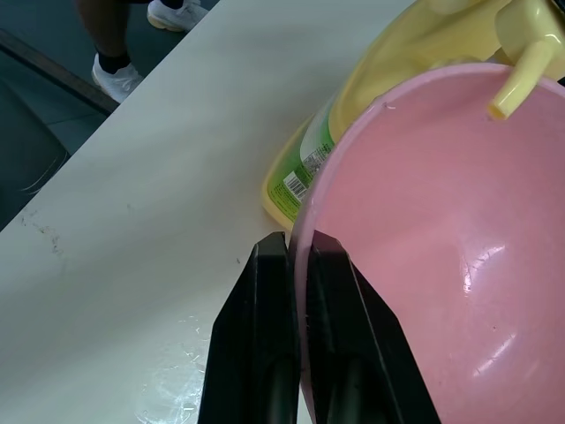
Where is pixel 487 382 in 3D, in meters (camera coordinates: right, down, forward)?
(0.084, 0.069, 0.138)

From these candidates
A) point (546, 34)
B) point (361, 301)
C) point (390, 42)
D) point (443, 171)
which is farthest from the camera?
point (390, 42)

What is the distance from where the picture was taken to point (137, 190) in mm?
278

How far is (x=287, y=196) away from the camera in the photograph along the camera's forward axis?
0.833 ft

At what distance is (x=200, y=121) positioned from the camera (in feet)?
1.025

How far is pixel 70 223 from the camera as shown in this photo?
0.255 meters

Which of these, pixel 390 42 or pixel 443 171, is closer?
pixel 443 171

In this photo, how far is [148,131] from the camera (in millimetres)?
294

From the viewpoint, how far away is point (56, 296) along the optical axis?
0.241 meters

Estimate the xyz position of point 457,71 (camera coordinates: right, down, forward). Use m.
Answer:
(0.048, -0.037, 0.092)

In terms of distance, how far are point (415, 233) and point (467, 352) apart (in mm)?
54

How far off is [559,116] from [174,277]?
24.6 centimetres

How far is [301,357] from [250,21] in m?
0.372

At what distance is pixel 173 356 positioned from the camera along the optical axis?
254 millimetres

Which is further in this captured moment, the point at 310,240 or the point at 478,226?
the point at 478,226

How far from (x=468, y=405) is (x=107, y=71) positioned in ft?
4.098

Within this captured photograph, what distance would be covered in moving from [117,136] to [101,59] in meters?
0.955

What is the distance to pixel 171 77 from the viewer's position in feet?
1.034

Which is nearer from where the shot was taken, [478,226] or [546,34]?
[546,34]

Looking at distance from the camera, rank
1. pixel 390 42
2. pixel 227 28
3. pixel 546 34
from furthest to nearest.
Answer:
1. pixel 227 28
2. pixel 390 42
3. pixel 546 34

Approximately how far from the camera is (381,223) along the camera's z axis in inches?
5.13

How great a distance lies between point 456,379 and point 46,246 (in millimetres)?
263

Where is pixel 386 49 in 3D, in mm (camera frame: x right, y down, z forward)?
(59, -89, 189)
